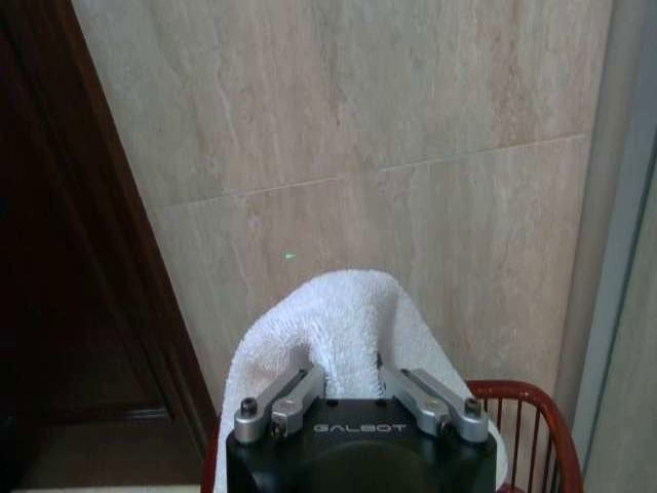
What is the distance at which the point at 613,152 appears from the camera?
0.330 metres

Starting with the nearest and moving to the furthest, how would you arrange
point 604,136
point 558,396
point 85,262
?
point 604,136 → point 558,396 → point 85,262

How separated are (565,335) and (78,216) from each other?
79.9 centimetres

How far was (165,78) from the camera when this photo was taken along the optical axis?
1.321 ft

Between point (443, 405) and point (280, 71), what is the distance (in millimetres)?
332

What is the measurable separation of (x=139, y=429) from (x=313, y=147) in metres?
0.746

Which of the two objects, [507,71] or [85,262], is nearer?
[507,71]

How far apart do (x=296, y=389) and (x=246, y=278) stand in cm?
36.3

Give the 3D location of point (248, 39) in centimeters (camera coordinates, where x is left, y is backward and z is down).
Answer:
(8.9, -37.3, -17.6)

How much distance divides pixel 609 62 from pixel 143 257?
559mm

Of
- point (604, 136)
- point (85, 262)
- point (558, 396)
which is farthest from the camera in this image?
point (85, 262)

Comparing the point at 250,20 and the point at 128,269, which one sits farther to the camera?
the point at 128,269

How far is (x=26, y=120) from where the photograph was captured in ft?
1.832

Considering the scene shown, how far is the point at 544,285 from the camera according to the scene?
0.420 meters

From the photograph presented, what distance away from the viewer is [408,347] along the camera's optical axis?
204 millimetres

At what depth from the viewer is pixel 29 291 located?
70.9 cm

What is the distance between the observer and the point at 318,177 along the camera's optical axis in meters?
0.418

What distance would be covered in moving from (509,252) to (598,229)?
9.0cm

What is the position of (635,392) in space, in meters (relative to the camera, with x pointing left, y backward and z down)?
(-0.384, -0.411, 0.135)

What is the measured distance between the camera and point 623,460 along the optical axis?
1.524 ft

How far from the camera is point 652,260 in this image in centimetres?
34.1

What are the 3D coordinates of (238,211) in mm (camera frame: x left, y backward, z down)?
(121, -451, -39)

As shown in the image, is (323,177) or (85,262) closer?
(323,177)
